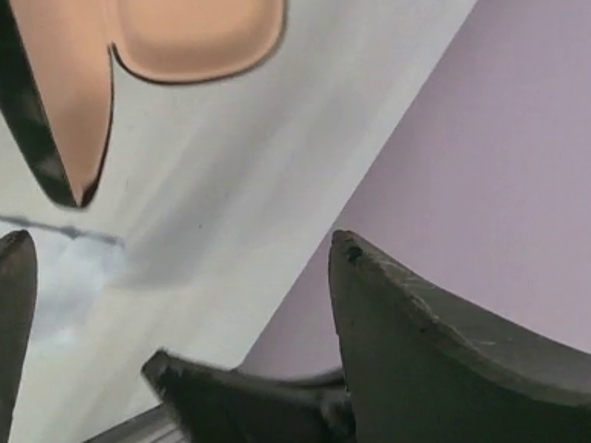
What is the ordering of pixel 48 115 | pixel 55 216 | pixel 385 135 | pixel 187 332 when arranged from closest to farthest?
pixel 48 115
pixel 55 216
pixel 187 332
pixel 385 135

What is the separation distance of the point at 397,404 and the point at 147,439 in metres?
0.508

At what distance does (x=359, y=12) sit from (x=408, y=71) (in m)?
0.169

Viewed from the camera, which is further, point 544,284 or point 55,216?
point 544,284

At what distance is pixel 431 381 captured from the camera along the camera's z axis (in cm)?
9.1

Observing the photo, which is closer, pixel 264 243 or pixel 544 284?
pixel 264 243

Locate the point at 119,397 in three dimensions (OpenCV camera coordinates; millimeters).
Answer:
(-123, 123, 454)

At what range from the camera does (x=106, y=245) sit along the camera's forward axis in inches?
12.22

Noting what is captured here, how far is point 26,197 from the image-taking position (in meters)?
0.238

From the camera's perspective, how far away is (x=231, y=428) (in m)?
0.317

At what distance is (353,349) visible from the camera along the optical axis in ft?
0.428

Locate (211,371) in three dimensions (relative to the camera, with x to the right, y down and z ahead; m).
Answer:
(-0.042, 0.072, 0.321)

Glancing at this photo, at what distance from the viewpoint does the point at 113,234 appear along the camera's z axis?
1.022 ft

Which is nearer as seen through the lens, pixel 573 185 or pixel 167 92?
pixel 167 92

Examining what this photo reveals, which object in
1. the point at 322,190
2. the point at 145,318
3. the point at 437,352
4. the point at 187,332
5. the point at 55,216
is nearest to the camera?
the point at 437,352

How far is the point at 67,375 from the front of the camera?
0.362 meters

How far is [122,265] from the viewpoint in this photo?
33.9 centimetres

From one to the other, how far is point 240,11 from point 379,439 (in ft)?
0.474

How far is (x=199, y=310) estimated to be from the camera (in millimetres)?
484

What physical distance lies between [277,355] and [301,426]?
0.430 metres

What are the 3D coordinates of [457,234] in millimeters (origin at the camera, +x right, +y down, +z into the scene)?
(152, 11, 670)

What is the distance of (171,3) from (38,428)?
11.00 inches

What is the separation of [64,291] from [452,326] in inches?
9.66
